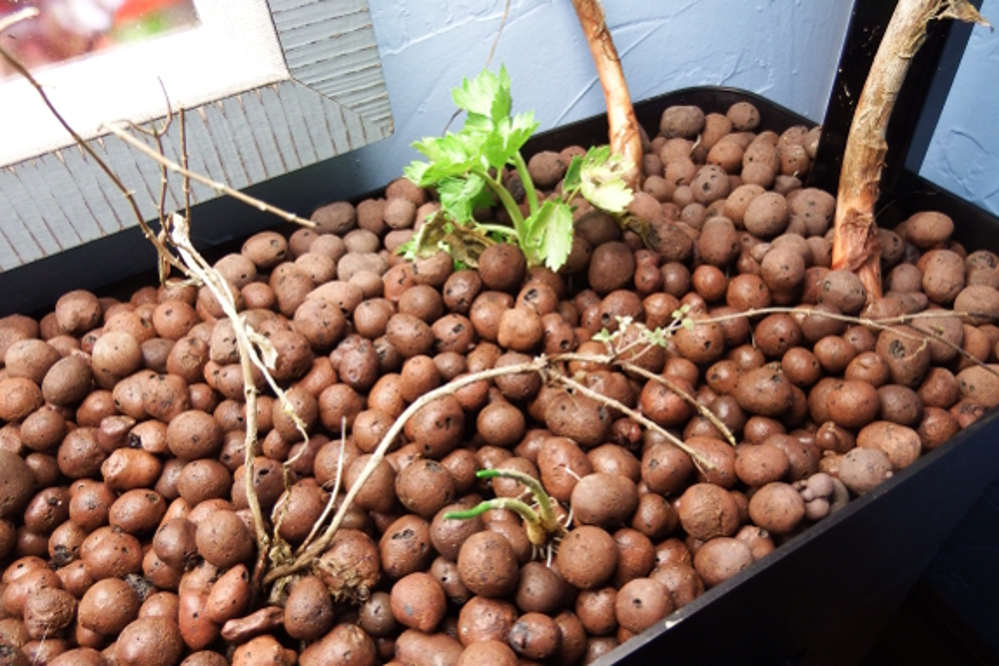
<question>Planning a pinch grasp on the green leaf at <549, 233>: how wide is it?</question>
<answer>About 1.3 centimeters, judging by the image.</answer>
<question>how far away is the green leaf at <549, 233> from the camera in this shot</question>
<answer>28.9 centimeters, roughly.</answer>
